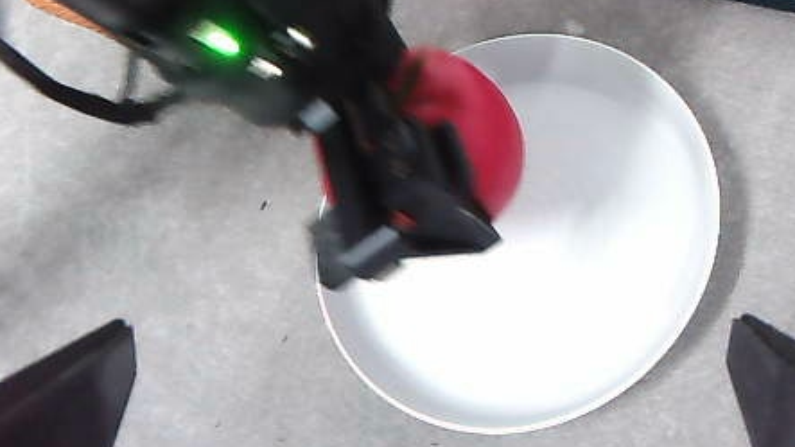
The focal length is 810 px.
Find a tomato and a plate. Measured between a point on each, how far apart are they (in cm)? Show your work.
Tomato: pixel (471, 126), depth ≈ 28.6 cm
Plate: pixel (614, 262), depth ≈ 34.1 cm
Difference across the image ≈ 8.4 cm
Depth difference = 34.1 - 28.6 = 5.5 cm
Straight-line distance = √(difference across the image² + depth difference²) = √(8.4² + 5.5²) = 10.0 cm
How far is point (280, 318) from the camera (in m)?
0.401
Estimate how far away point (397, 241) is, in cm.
24.8
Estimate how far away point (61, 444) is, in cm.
10.3
